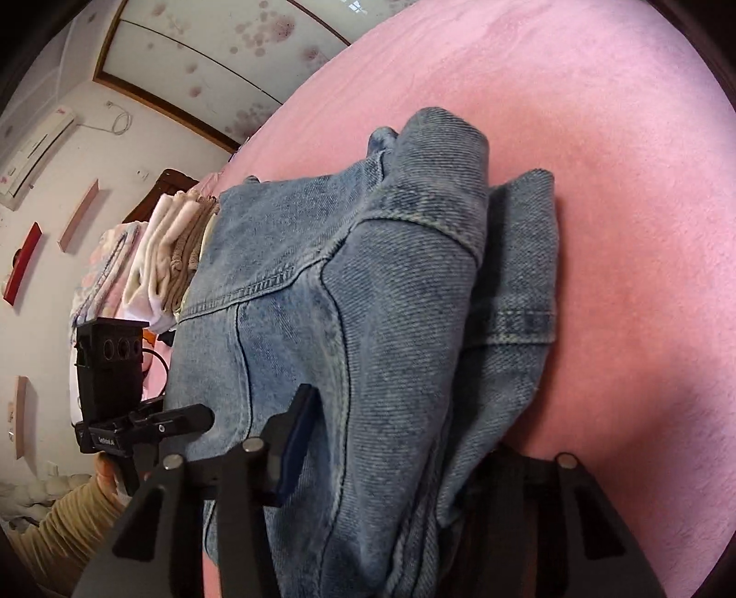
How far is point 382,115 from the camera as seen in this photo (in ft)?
0.65

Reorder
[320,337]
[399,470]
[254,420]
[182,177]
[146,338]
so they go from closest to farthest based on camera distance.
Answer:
[399,470], [320,337], [254,420], [146,338], [182,177]

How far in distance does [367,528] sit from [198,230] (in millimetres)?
632

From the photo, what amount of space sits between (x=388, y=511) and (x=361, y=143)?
0.783ft

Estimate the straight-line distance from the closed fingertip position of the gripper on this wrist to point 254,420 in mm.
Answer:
62

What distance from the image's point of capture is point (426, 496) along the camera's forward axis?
0.208 feet

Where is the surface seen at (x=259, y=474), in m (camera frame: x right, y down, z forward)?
(-0.030, 0.044, 0.065)

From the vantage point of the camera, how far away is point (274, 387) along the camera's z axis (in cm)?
12.6

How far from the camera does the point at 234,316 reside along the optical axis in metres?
0.14

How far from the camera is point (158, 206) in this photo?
0.43 m

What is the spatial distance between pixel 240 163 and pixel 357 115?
94.5cm

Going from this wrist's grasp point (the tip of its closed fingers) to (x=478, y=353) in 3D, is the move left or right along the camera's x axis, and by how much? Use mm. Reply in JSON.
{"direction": "right", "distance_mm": 29}

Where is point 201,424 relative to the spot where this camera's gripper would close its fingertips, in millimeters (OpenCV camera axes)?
(-112, 35, 25)

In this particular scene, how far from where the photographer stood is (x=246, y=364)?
5.49 inches

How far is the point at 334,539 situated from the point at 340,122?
14.16 inches

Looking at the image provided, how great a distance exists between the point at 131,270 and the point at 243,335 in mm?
504

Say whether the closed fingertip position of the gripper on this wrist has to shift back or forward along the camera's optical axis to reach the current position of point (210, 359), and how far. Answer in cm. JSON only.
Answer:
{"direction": "forward", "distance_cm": 3.2}

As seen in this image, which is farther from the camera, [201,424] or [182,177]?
[182,177]

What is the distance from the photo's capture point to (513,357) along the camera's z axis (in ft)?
0.22

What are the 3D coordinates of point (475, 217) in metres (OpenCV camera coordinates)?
(0.029, -0.026, 0.068)

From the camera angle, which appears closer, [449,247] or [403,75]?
[449,247]

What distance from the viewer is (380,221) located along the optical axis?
72 millimetres

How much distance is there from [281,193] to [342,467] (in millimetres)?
167

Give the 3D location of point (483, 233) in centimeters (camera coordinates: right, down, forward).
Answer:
(3.1, -2.2, 6.9)

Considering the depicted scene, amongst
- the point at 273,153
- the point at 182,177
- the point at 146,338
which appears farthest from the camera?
the point at 182,177

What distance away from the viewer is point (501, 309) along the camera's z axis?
0.228ft
